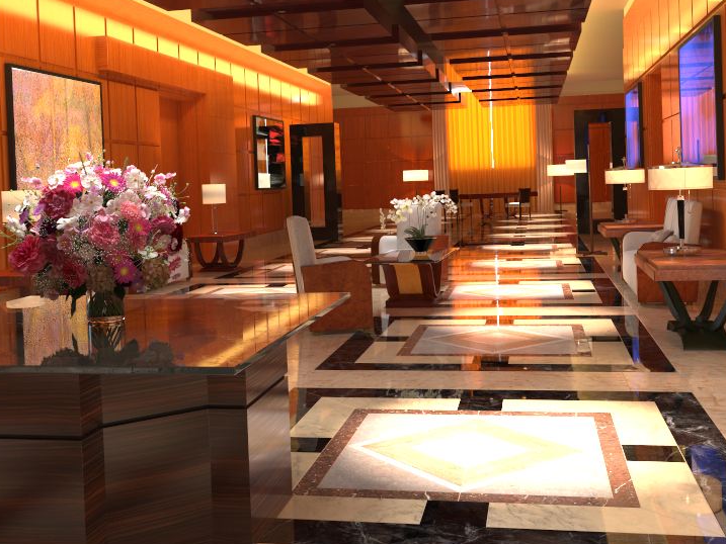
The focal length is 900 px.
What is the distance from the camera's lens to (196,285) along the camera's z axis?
11299mm

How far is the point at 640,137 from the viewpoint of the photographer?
13.6 m

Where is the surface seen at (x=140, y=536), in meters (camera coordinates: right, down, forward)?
(-0.73, 0.87, 3.02)

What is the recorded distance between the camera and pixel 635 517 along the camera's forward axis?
3.33 meters

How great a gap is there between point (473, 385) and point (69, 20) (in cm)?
728

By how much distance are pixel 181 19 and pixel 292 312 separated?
11.3 m

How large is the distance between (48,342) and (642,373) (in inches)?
150

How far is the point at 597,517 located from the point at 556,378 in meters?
2.24

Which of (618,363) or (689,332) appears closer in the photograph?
(618,363)

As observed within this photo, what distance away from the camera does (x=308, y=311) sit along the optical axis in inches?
138

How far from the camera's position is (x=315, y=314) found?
343 centimetres

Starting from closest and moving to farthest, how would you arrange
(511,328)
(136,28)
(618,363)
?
1. (618,363)
2. (511,328)
3. (136,28)

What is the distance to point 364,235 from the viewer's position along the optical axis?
2039 centimetres

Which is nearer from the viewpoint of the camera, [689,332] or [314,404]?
[314,404]

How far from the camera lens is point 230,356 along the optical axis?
8.74 ft

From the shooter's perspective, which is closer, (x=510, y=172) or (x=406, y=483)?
(x=406, y=483)

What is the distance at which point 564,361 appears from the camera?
603cm

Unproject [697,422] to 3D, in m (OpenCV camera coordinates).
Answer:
(1.64, 0.73, 4.51)

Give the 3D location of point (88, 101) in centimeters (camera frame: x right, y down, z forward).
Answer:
(-330, -205, 1059)

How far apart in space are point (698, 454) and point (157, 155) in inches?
395

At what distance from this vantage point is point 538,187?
96.1ft

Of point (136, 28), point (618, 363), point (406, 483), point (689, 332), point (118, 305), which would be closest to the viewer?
point (118, 305)

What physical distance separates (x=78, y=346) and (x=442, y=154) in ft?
89.9
